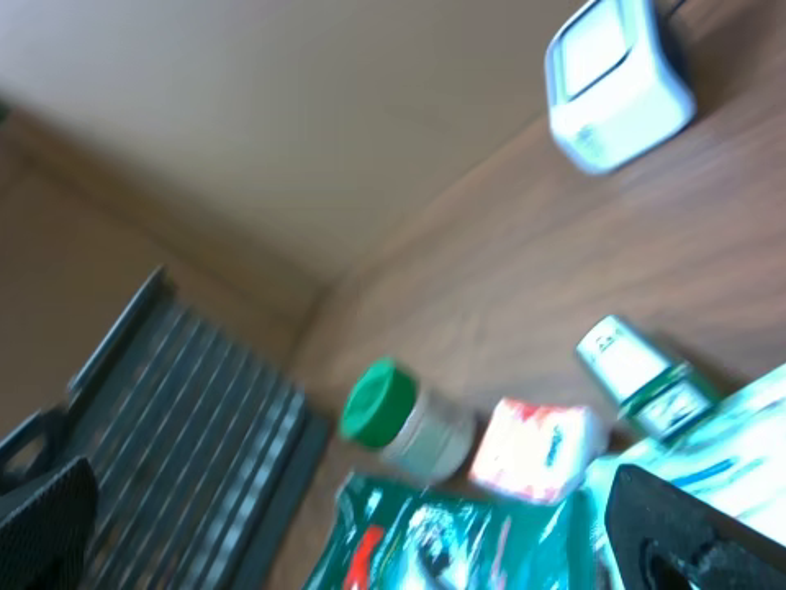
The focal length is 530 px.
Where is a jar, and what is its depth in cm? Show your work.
Pixel: (402, 420)
Edge pixels: (352, 388), (464, 460)
Size in the image = √((464 − 352)² + (460 − 388)²) = 133 px
Real size ≈ 9.9 cm
Distance from the camera = focal length × real size ÷ size in the image = 530 × 9.9 ÷ 133 = 39.5 cm
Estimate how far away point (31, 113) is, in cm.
103.6
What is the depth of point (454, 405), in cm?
39.6
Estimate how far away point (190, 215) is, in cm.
109.7
